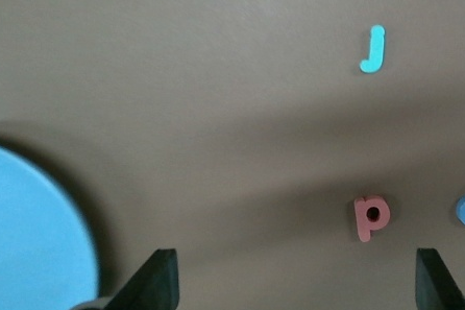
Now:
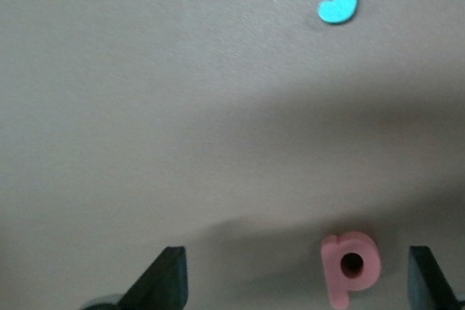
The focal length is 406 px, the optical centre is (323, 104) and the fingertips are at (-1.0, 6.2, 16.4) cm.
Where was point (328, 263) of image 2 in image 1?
[359, 213]
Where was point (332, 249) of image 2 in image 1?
[360, 205]
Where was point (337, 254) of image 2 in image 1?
[364, 208]
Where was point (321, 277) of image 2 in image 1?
[352, 220]
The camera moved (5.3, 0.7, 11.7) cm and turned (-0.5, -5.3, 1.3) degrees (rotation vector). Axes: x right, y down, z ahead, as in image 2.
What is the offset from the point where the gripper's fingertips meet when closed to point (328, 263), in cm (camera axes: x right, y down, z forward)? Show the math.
Match in image 1: (359, 213)
Lens distortion: small
Without the rotation = (359, 213) rotated by (0.5, 5.3, -1.3) degrees = (400, 209)
Parallax in x = 400 − 328 = 72 px
Pixels from centre = 400 − 323 = 77 px
Depth = (focal length × move right − pixels from centre × move ahead) / parallax = (406 × 5.3 − 77 × 11.7) / 72 = (2151.8 − 900.9) / 72 = 1250.9 / 72 = 17.4 cm
Right of the camera = (x − centre x) × depth / focal length = (328 − 323) × 17.4 / 406 = 0.2 cm
Down from the camera = (y − centre y) × depth / focal length = (263 − 104) × 17.4 / 406 = 6.8 cm
Offset = (right, down, depth) − fingertips = (0.2, 6.8, 17.4) − (-1.0, 6.2, 16.4) = (1.2, 0.6, 1.0) cm
Between the fingers? maybe
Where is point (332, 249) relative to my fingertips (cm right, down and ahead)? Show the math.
Match in image 1: (360, 205)
Lens distortion: small
Without the rotation = (360, 205) rotated by (0.5, 5.3, -1.3) degrees = (400, 201)
Parallax in x = 400 − 332 = 68 px
Pixels from centre = 400 − 323 = 77 px
Depth = (focal length × move right − pixels from centre × move ahead) / parallax = (406 × 5.3 − 77 × 11.7) / 68 = (2151.8 − 900.9) / 68 = 1250.9 / 68 = 18.4 cm
Right of the camera = (x − centre x) × depth / focal length = (332 − 323) × 18.4 / 406 = 0.4 cm
Down from the camera = (y − centre y) × depth / focal length = (249 − 104) × 18.4 / 406 = 6.6 cm
Offset = (right, down, depth) − fingertips = (0.4, 6.6, 18.4) − (-1.0, 6.2, 16.4) = (1.4, 0.4, 2.0) cm
Between the fingers? no
